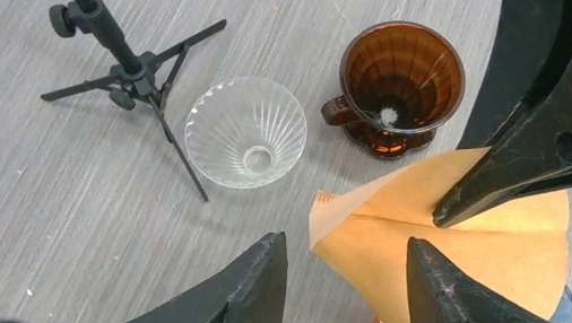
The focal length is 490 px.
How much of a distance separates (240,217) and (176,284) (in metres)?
0.080

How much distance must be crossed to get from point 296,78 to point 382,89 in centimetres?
9.0

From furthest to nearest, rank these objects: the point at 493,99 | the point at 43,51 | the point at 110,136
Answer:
1. the point at 43,51
2. the point at 110,136
3. the point at 493,99

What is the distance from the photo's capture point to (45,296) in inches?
17.52

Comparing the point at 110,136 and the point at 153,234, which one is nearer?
the point at 153,234

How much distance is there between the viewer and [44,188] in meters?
0.477

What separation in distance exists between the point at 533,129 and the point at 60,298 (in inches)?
17.08

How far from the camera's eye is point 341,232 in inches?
6.31

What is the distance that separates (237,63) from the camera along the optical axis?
509 millimetres

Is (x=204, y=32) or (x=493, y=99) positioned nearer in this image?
(x=493, y=99)

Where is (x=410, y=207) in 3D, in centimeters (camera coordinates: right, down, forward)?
(4.4, 1.6, 16.7)

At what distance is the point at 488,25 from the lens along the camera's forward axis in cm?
51.0

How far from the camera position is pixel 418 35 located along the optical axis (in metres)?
0.421

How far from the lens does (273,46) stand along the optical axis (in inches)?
20.22

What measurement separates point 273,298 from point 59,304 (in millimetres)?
385

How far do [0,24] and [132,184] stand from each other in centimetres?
22.3

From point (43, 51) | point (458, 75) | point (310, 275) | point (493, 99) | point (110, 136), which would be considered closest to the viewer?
point (493, 99)

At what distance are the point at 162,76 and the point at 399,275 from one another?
39.9 centimetres

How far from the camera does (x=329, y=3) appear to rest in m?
0.527

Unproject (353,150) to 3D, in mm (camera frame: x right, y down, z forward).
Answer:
(66, -10, 472)

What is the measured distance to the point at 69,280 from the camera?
0.448 m

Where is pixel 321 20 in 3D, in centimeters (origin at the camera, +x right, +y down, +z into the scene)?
(3.9, -14.8, 52.1)

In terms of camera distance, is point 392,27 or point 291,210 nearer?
point 392,27
